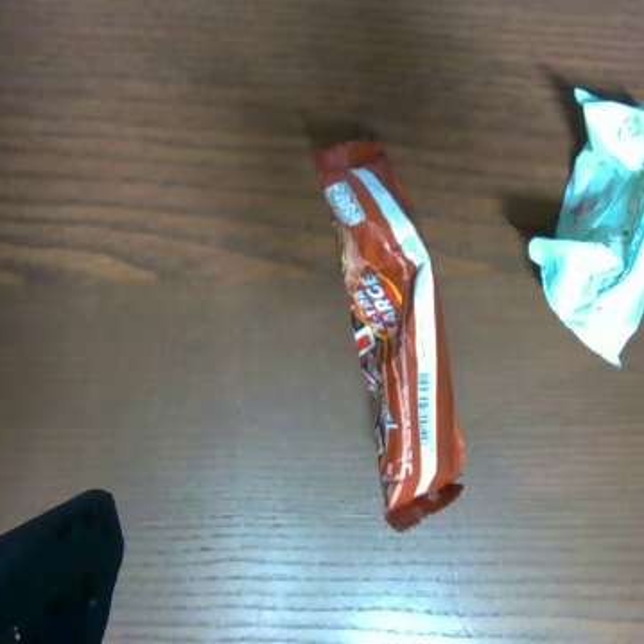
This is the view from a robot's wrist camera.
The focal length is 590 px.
max dimension of the slim orange-red snack wrapper (millimeters) = 167
breadth of the slim orange-red snack wrapper (millimeters) = 41
